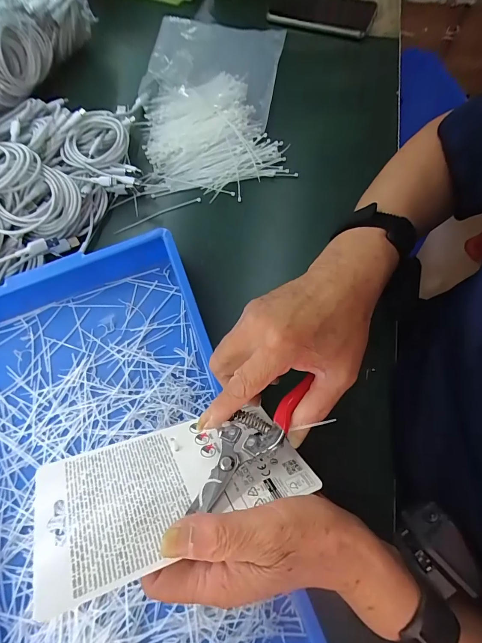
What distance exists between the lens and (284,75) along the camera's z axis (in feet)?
1.752

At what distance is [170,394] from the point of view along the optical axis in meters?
0.354

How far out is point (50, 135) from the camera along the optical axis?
1.369 ft

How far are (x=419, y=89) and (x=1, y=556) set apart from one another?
1.058 meters

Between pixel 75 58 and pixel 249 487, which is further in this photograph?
pixel 75 58

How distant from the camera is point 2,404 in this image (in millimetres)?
360

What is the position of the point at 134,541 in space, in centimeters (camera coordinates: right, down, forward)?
(-6.4, 13.1, 20.4)

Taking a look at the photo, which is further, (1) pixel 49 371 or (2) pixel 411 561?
(1) pixel 49 371

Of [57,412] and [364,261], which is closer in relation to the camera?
[364,261]

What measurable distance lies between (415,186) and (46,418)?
43.4 centimetres

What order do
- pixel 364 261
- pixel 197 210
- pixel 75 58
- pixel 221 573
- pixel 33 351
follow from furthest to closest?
pixel 75 58, pixel 197 210, pixel 33 351, pixel 364 261, pixel 221 573

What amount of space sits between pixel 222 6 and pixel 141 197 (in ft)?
1.151

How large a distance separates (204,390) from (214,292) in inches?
7.61

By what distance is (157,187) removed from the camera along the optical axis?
45.1cm

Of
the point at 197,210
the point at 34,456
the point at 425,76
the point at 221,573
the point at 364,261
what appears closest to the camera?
the point at 221,573

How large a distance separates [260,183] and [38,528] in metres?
0.418

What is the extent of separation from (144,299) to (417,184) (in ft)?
1.007

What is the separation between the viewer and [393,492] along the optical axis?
1.084 feet

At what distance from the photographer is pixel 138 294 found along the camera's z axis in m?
0.403

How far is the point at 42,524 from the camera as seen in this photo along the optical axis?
20.8cm

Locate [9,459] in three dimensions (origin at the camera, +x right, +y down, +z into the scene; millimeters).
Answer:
(-233, 138, 343)

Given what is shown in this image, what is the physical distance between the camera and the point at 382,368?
358mm

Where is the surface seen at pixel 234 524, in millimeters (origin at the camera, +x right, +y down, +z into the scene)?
(-4, 119, 200)
